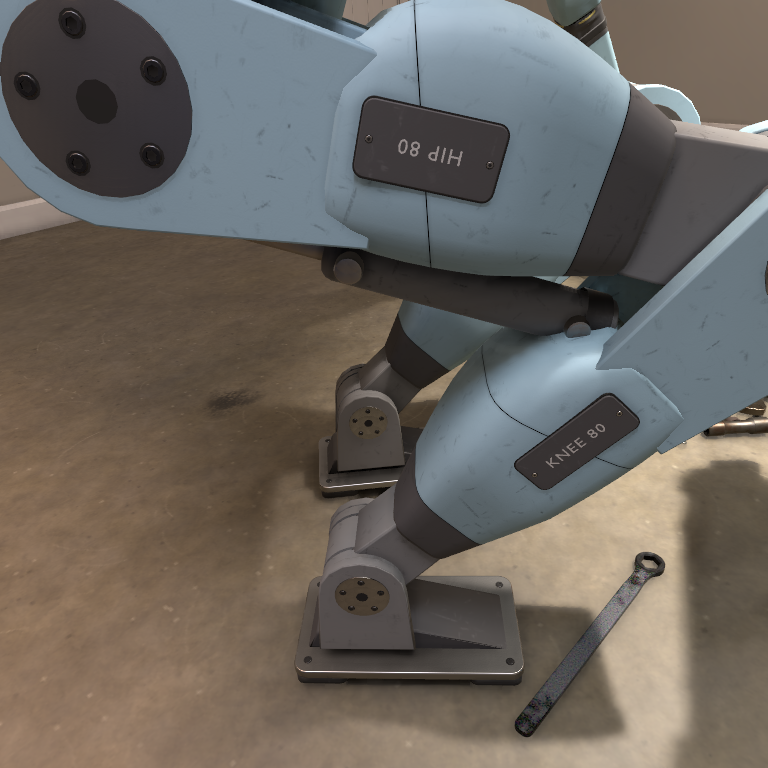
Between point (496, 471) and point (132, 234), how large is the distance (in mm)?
1912

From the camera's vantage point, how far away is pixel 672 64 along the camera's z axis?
281.0cm

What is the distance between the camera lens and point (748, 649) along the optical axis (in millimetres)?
651

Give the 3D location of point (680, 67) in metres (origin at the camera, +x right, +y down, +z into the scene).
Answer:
(1.297, -1.385, 2.793)

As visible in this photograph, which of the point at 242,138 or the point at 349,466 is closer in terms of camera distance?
the point at 242,138

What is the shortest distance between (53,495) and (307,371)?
1.565 feet

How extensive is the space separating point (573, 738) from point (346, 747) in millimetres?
207

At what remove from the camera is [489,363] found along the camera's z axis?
0.51 meters

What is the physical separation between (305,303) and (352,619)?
3.267 ft

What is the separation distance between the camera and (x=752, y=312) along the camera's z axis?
41.4 centimetres

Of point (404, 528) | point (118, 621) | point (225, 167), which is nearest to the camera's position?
point (225, 167)

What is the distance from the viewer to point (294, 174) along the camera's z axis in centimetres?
37.8

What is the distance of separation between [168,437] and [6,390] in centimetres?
40.4

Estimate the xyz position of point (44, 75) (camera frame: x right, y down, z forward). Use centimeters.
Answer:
(-18.9, -17.2, 35.6)

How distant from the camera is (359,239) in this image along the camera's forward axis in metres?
0.40

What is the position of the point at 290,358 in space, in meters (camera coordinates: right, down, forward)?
(-0.185, -0.050, 1.261)

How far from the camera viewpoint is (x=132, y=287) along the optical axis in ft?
5.42

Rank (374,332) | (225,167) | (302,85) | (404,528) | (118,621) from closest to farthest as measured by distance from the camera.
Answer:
(302,85), (225,167), (404,528), (118,621), (374,332)

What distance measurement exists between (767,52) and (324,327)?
7.777 ft

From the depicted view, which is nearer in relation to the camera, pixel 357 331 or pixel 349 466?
pixel 349 466

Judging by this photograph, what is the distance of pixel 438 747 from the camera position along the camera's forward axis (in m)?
0.58

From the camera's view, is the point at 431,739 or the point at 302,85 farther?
the point at 431,739

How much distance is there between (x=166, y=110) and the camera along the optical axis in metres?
0.36
